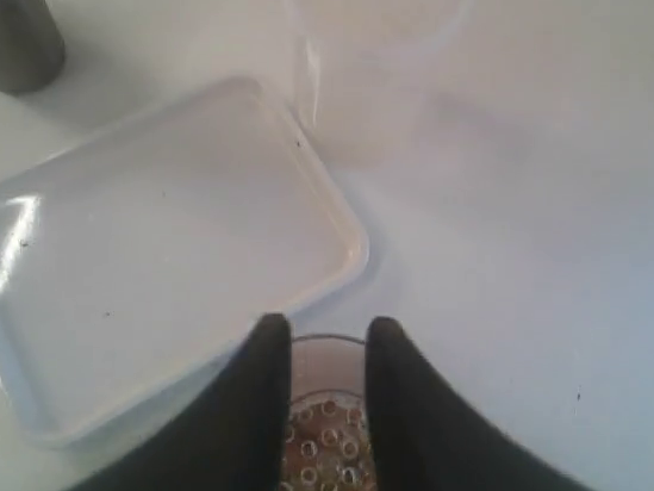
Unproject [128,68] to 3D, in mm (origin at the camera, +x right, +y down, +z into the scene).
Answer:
(-149, -132, 434)

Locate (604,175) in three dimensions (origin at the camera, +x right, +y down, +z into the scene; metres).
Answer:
(0.197, -0.050, 0.419)

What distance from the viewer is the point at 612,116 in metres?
0.44

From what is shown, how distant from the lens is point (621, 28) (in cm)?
46.2

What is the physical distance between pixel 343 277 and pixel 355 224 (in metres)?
0.04

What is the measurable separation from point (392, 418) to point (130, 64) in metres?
0.41

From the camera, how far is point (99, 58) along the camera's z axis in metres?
0.44

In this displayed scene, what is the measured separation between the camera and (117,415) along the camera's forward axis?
355mm

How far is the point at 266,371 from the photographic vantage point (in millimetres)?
94

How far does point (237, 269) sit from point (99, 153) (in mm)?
132

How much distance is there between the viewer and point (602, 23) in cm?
46.3

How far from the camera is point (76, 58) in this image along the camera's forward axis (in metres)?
0.43

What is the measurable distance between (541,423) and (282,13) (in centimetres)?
34.5

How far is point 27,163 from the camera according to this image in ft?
1.33

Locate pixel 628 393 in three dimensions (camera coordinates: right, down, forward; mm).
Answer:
(185, 91, 370)

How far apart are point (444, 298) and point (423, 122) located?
0.13m

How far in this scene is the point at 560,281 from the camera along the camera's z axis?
39.3 centimetres

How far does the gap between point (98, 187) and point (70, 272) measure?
6.1 cm
